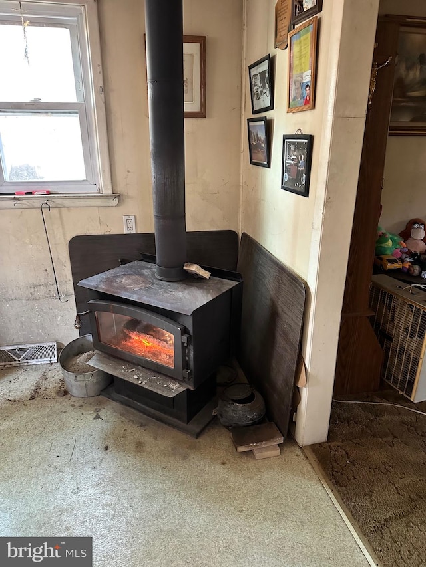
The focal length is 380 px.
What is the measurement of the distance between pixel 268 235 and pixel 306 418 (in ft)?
3.08

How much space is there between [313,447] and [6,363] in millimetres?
1923

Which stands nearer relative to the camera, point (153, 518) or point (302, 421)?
point (153, 518)

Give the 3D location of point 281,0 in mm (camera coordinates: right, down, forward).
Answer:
(298, -1239, 1674)

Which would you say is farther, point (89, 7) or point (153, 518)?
point (89, 7)

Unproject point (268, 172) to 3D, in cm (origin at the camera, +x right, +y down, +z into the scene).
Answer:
(29, -58, 201)

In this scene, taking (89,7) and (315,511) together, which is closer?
(315,511)

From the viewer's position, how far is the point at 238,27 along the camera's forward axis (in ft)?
7.16

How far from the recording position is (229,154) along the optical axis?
2.38 meters

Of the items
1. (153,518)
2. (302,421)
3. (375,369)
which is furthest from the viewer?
(375,369)

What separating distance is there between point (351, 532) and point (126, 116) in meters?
2.28

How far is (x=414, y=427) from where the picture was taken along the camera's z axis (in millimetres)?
1945

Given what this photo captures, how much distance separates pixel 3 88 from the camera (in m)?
2.12

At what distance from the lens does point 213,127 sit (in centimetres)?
231

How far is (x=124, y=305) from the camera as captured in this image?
183 cm

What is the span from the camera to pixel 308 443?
1.81 m

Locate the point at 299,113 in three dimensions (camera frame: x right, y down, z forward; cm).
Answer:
(37, -72, 162)

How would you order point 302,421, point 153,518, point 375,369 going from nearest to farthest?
1. point 153,518
2. point 302,421
3. point 375,369

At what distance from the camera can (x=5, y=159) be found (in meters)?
2.23

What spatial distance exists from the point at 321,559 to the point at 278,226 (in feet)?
4.52

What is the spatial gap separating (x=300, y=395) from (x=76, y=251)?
1.56 meters

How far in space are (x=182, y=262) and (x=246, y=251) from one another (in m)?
0.59

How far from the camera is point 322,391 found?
172cm
